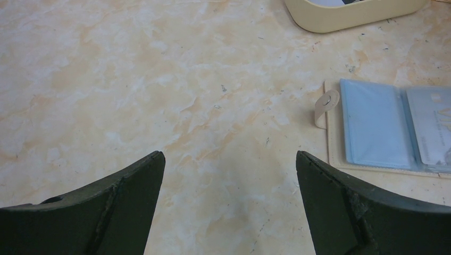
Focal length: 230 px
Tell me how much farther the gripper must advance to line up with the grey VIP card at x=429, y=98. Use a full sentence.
Only counting the approach direction, the grey VIP card at x=429, y=98 is forward of the fingertip plane by 98mm.
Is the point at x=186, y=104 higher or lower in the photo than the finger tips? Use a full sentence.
In the photo, the point at x=186, y=104 appears higher than the finger tips.
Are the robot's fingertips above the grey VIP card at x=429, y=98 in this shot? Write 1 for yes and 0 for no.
0.
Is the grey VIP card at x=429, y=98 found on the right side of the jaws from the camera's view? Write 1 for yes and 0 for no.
1
